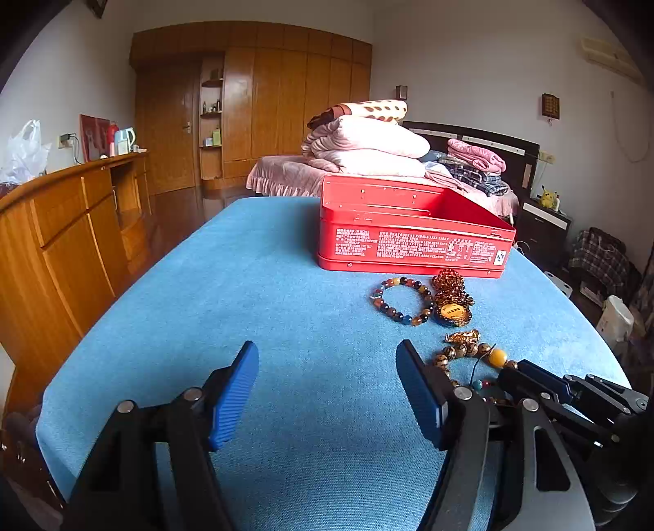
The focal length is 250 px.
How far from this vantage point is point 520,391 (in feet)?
0.376

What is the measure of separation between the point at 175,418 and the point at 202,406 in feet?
0.037

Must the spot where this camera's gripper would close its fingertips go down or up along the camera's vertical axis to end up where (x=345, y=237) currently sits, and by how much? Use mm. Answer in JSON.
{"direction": "up", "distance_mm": 77}

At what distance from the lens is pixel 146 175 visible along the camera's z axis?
66.11 inches

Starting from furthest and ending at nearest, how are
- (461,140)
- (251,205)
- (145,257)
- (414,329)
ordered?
1. (461,140)
2. (145,257)
3. (251,205)
4. (414,329)

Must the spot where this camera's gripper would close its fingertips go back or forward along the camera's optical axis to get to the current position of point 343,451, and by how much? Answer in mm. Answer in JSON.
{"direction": "back", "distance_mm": 20}

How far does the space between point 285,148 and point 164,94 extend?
213.0 centimetres

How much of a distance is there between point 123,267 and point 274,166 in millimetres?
1305

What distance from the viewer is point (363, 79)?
10.138ft

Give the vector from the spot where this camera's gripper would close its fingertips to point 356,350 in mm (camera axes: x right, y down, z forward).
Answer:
(21, 17, 45)

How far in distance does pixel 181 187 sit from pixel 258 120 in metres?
1.527

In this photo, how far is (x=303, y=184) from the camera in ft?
4.517

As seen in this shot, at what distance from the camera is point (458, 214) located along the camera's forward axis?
40.0cm

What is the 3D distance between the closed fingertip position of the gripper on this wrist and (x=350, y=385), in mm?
41

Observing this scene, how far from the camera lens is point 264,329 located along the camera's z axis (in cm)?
18.9

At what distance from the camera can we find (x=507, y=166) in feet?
6.149

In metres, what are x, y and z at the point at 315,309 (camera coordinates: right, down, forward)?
(-0.010, 0.027, 0.214)

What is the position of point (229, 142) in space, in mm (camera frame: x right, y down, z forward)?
(-1298, -1807, 2802)

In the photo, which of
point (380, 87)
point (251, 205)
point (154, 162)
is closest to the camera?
point (251, 205)

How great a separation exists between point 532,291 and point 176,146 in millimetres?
4087

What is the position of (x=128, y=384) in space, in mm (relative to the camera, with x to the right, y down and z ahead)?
(-141, 75, 124)

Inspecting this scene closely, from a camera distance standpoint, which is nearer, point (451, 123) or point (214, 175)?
point (451, 123)

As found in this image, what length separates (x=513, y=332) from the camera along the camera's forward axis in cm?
18.9

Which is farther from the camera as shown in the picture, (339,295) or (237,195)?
(237,195)

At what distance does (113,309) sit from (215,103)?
363.9 centimetres

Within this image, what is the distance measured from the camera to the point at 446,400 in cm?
6.8
